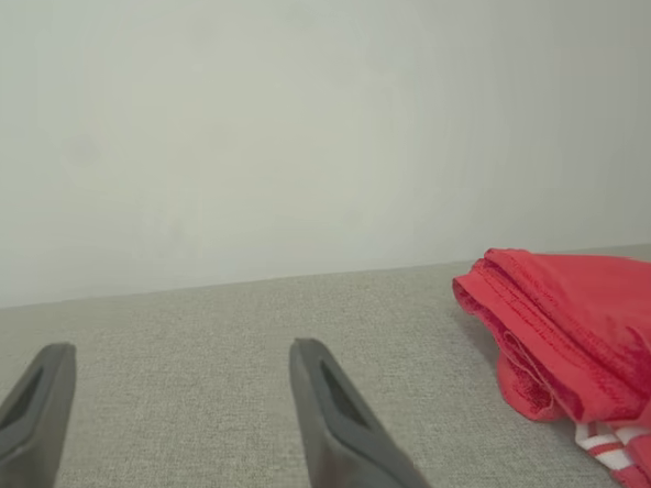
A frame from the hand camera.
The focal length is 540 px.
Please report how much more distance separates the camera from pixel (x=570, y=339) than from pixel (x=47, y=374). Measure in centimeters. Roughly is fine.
~18 cm

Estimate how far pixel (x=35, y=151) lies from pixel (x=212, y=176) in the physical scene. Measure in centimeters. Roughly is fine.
~19 cm

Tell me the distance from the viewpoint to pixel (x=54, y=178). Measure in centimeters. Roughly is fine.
~54 cm

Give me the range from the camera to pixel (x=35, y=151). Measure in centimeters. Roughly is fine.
~53 cm

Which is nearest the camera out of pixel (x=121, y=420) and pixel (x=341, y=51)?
pixel (x=121, y=420)

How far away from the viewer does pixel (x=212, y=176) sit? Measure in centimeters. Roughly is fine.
~56 cm

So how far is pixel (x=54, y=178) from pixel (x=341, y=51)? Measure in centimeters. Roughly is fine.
~31 cm

